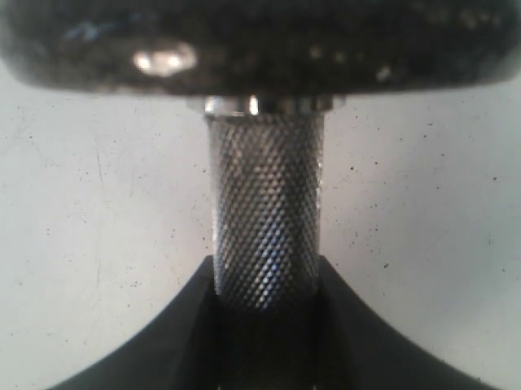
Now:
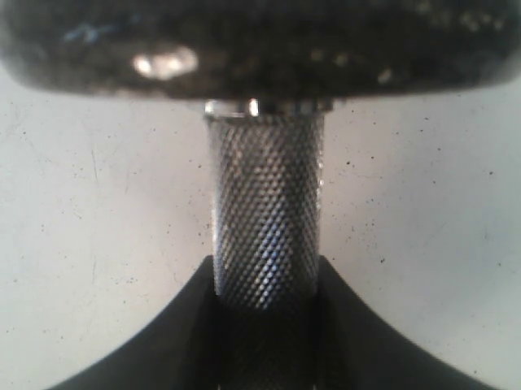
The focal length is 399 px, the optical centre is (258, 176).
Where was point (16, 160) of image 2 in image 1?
[22, 164]
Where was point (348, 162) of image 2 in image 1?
[351, 168]
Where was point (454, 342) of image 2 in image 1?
[458, 348]
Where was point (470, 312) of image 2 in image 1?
[474, 318]
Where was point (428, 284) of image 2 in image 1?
[432, 290]
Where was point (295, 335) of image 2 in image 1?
moved
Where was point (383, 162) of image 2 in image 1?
[386, 168]
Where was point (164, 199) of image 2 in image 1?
[169, 203]
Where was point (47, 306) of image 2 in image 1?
[52, 310]
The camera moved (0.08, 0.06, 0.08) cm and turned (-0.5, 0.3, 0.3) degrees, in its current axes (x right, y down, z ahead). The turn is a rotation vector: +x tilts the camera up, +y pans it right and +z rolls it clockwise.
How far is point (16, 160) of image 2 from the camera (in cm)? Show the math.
In image 1: (22, 164)
Lens distortion: small
With the camera's turn undone = (22, 164) rotated by (0.5, -0.3, -0.3) degrees = (19, 162)
Parallax in x = 19 − 16 = 3 px, too small to triangulate
Depth ≈ 16.6 cm
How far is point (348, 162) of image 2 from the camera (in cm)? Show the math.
In image 1: (351, 168)
Lens distortion: small
With the camera's turn undone = (351, 168) rotated by (0.5, -0.3, -0.3) degrees = (349, 164)
Parallax in y = 164 − 162 = 2 px, too small to triangulate
Depth ≈ 17.0 cm
